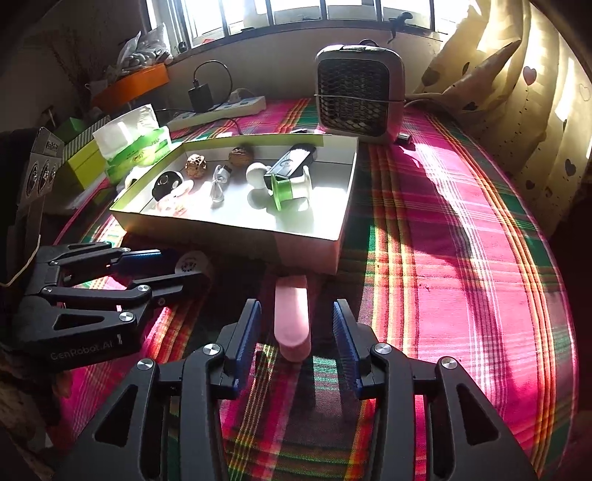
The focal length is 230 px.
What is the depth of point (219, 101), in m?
0.553
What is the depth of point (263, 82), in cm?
49.9
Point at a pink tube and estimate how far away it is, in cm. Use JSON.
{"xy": [292, 318], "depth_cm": 10.6}
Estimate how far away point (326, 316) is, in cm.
13.3
